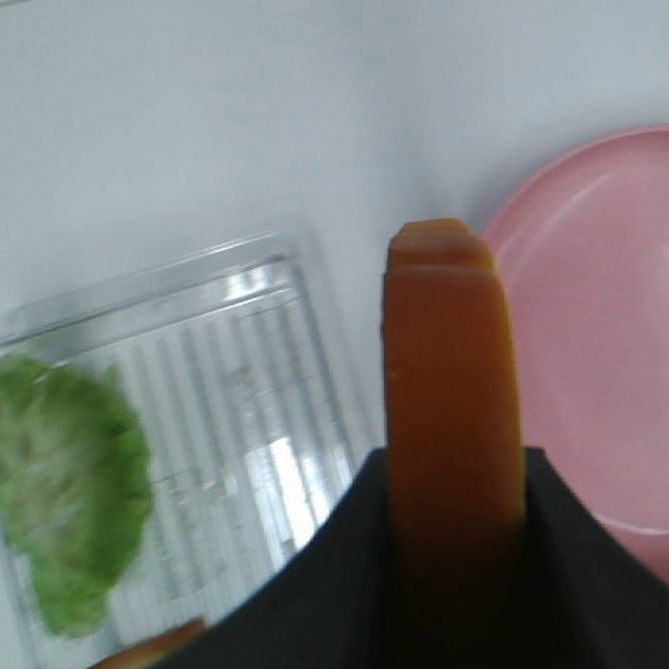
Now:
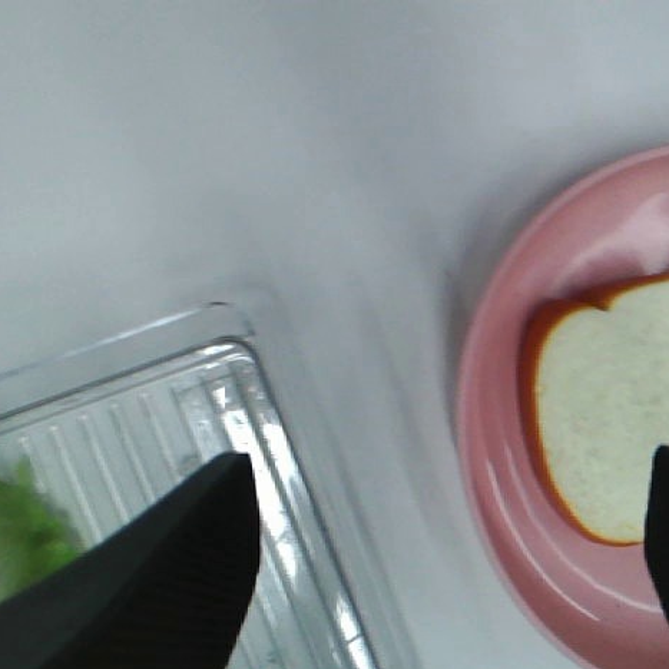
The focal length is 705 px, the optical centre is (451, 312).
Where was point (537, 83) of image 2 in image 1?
[532, 75]
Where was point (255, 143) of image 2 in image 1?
[303, 122]
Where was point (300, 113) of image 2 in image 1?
[339, 99]
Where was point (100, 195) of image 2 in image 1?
[182, 161]
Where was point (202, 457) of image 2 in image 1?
[254, 371]
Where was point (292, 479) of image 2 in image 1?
[326, 392]
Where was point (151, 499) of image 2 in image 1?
[211, 403]
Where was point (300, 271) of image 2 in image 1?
[335, 223]
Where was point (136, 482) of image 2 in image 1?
[201, 388]
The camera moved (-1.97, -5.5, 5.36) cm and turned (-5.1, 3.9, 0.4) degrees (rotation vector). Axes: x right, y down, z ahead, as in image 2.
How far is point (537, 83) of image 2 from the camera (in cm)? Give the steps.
In image 1: (532, 75)
Lens distortion: small
Without the rotation = (532, 75) rotated by (5.1, -3.9, -0.4) degrees = (484, 4)
Parallax in y = 4 − 83 = -79 px
Pixels from centre = 4 − 312 = -308 px
Depth = (focal length × move down − pixels from centre × move ahead) / parallax = (705 × (-5.5) − (-308) × 5.36) / (-79) = (-3877.5 − (-1650.88)) / (-79) = -2226.62 / (-79) = 28.2 cm
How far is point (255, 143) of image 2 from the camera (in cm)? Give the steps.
In image 1: (303, 122)
Lens distortion: small
Without the rotation = (303, 122) rotated by (5.1, -3.9, -0.4) degrees = (245, 50)
Parallax in y = 50 − 143 = -93 px
Pixels from centre = 50 − 312 = -262 px
Depth = (focal length × move down − pixels from centre × move ahead) / parallax = (705 × (-5.5) − (-262) × 5.36) / (-93) = (-3877.5 − (-1404.32)) / (-93) = -2473.18 / (-93) = 26.6 cm
